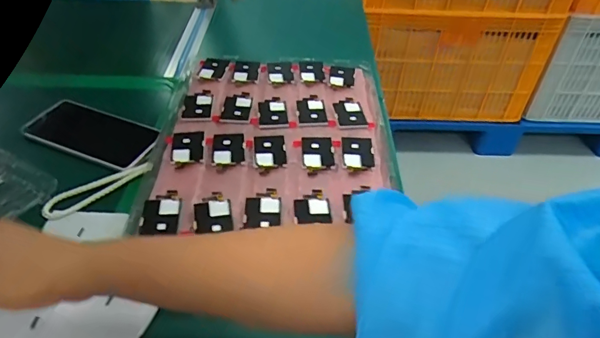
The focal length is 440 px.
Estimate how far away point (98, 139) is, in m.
0.521
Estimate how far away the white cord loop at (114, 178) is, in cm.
46.3
